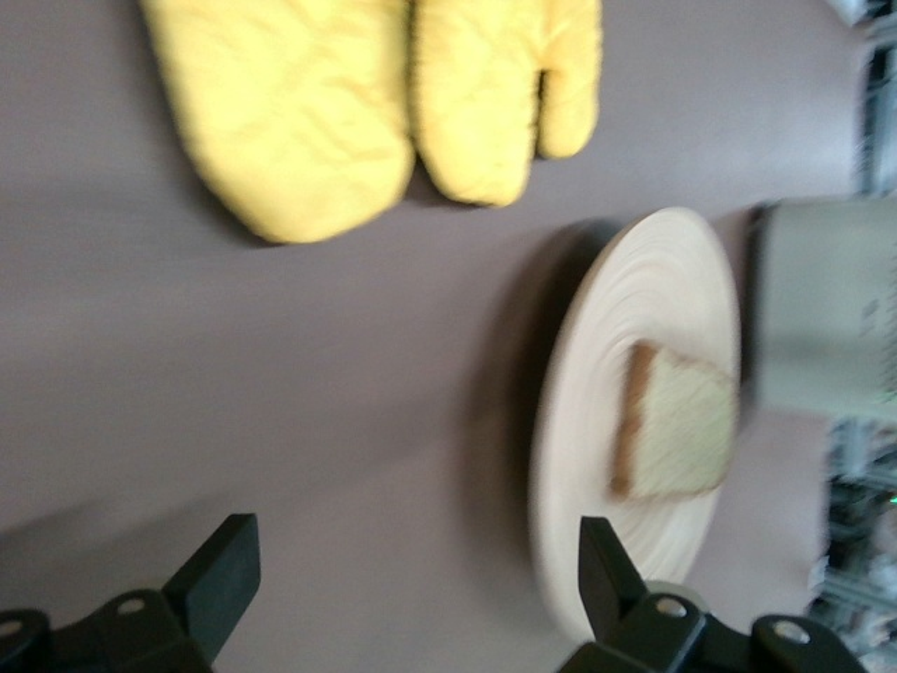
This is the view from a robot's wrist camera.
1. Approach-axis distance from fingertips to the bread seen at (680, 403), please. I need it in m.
Roughly 0.23 m.
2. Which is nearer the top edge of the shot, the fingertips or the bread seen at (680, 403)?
The bread seen at (680, 403) is nearer the top of the shot than the fingertips.
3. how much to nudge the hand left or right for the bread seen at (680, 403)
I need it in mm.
174 mm right to line up with the bread seen at (680, 403).
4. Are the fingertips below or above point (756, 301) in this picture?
The fingertips appear below point (756, 301) in the picture.
